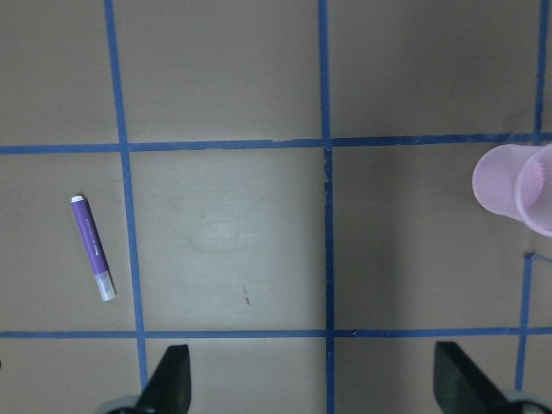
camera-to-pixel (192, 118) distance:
46.7cm
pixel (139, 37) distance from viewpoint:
45.3cm
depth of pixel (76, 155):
47.7cm
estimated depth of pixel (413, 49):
44.8cm
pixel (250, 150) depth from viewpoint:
47.1cm
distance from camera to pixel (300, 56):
45.2cm
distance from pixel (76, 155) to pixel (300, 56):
28.9cm
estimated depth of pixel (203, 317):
50.8cm
